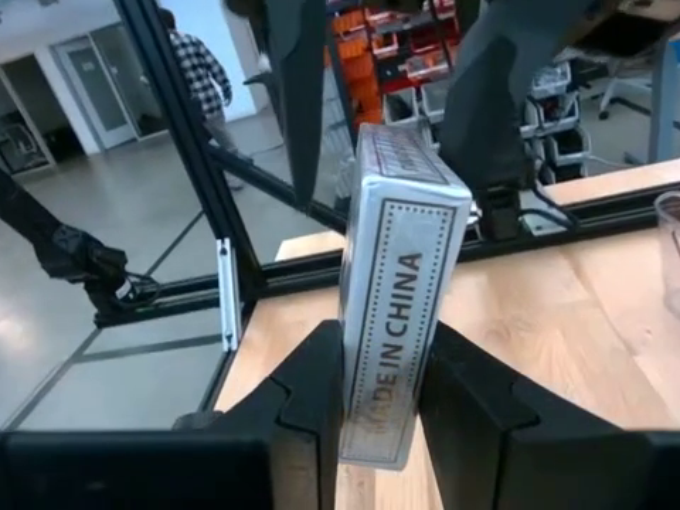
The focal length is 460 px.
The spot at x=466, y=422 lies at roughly 7 cm from the camera.
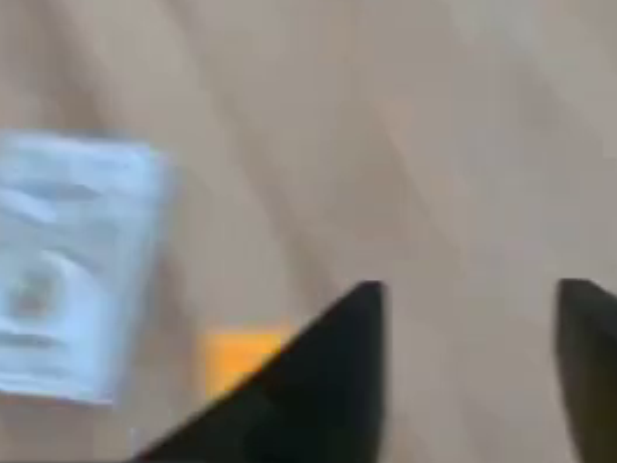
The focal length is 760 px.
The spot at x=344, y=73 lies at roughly 30 cm from the camera.
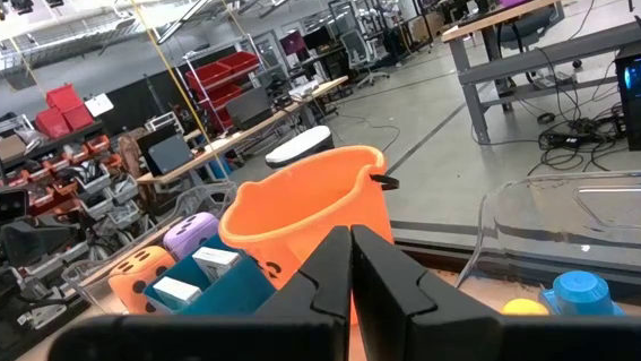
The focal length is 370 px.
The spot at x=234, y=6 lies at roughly 507 cm from the camera.
